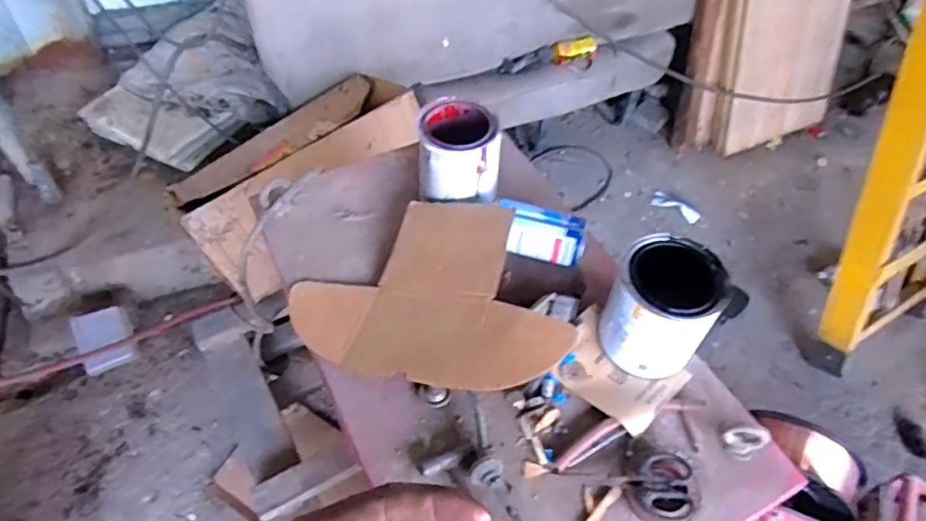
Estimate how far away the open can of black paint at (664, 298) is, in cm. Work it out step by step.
Edge pixels: (606, 356), (713, 252)
True span ≈ 16.6 cm
Span in pixels = √((713 − 606)² + (356 − 252)²) = 149 px
Focal length ≈ 590 px
Distance = focal length × true span / span in pixels = 590 × 16.6 / 149 = 65.7 cm
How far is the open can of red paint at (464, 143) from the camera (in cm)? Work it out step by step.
Edge pixels: (457, 97), (457, 201)
True span ≈ 14.1 cm
Span in pixels = 201 − 97 = 104 px
Distance = focal length × true span / span in pixels = 590 × 14.1 / 104 = 80.0 cm
